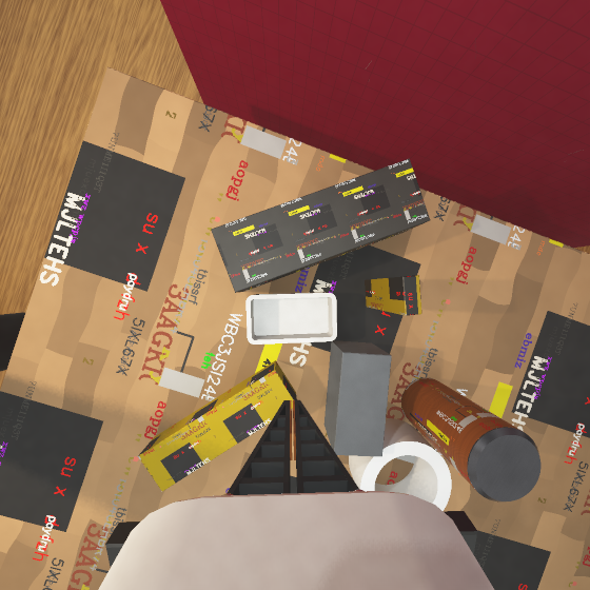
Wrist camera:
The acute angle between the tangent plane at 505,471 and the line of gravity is 90°.
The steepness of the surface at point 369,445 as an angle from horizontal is 0°.
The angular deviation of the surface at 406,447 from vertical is 88°.
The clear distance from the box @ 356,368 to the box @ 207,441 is 4.1 cm.
